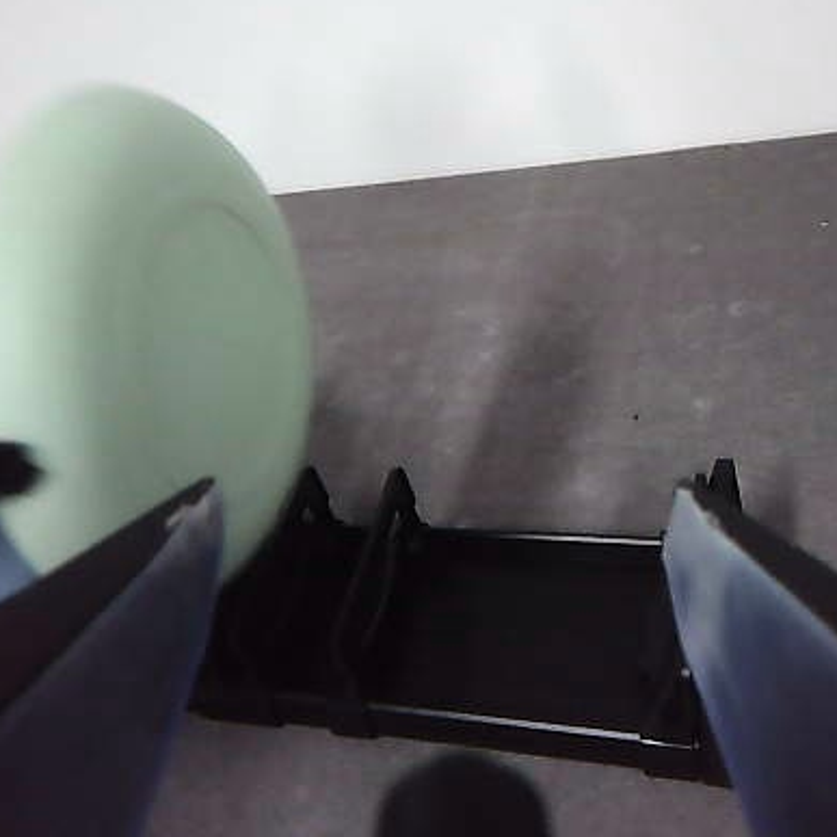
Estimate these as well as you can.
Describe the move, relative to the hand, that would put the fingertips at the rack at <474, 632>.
It needs 1.5 centimeters right, 26.7 centimeters down and 29.9 centimeters forward.
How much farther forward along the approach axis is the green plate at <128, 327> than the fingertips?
The green plate at <128, 327>: 21.2 centimeters.
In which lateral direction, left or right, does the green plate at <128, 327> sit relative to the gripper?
The answer is left.
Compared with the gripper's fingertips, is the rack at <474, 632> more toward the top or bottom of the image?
The rack at <474, 632> is nearer the bottom of the image than the gripper's fingertips.
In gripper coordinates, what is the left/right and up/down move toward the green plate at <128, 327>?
The sideways and vertical offset from the gripper's axis to the green plate at <128, 327> is 11.5 centimeters left and 6.0 centimeters down.
